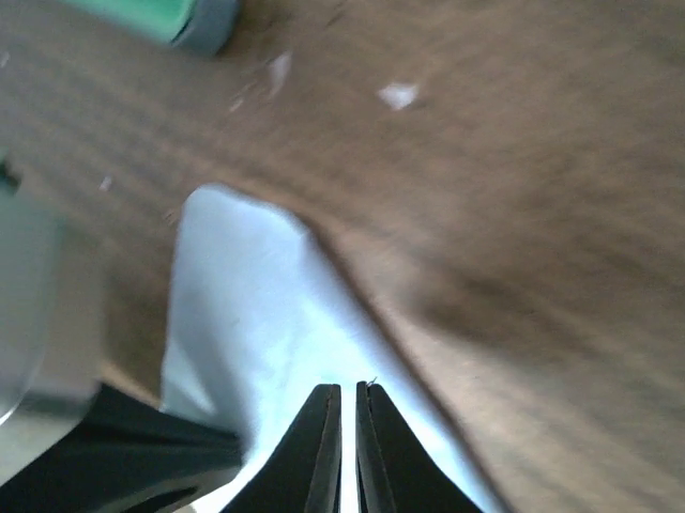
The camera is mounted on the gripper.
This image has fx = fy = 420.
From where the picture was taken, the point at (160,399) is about 17.1cm away.
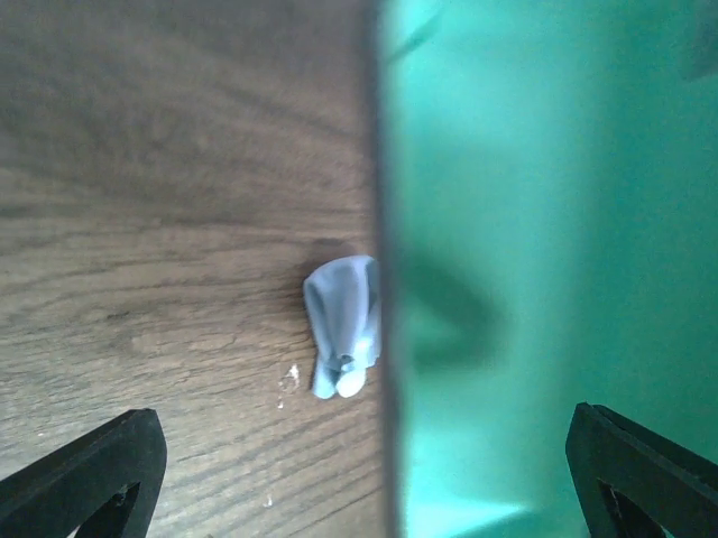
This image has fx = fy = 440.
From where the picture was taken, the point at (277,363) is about 22.7cm away.
